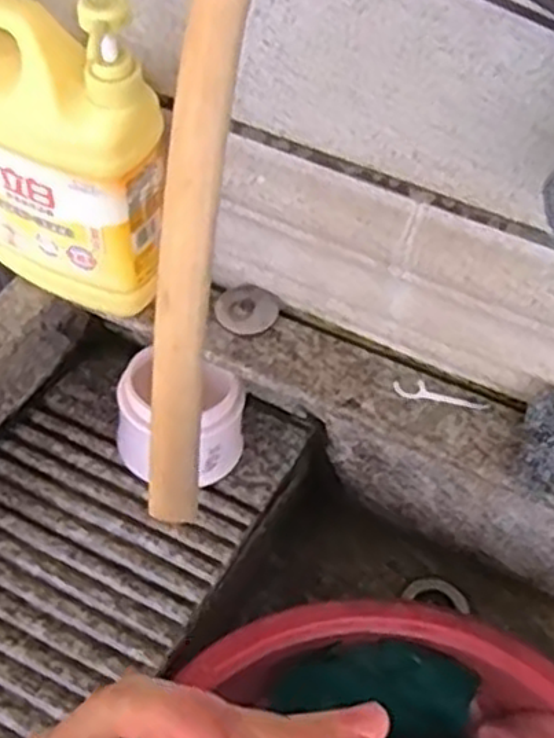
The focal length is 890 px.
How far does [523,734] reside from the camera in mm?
603

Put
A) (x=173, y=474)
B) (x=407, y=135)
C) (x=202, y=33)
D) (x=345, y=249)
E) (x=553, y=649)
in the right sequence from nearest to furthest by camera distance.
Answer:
(x=202, y=33), (x=173, y=474), (x=407, y=135), (x=345, y=249), (x=553, y=649)

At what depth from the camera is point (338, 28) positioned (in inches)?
19.63

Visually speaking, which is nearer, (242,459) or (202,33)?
(202,33)

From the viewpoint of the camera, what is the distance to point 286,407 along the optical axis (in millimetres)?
757

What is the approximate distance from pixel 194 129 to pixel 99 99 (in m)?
0.197

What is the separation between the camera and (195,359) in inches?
15.59

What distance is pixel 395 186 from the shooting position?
0.551 meters

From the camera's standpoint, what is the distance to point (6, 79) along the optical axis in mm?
550

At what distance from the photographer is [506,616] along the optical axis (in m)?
0.764

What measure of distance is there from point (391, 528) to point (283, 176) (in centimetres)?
37.5

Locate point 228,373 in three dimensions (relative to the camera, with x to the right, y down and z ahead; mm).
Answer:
(-36, 3, 662)

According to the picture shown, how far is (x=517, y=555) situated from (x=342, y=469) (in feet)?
0.538

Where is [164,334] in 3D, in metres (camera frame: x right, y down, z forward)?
(-0.049, -0.015, 0.387)

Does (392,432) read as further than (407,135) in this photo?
Yes

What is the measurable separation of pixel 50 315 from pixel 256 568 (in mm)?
284

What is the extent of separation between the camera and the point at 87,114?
539 millimetres

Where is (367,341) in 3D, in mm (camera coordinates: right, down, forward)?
(68, -20, 672)

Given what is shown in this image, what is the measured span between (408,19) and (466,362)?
0.240 metres

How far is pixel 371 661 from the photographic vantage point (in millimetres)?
623

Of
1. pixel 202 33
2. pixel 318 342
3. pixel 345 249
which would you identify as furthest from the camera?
pixel 318 342

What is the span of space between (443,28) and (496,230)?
0.409 feet

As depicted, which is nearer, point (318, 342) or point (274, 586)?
point (318, 342)
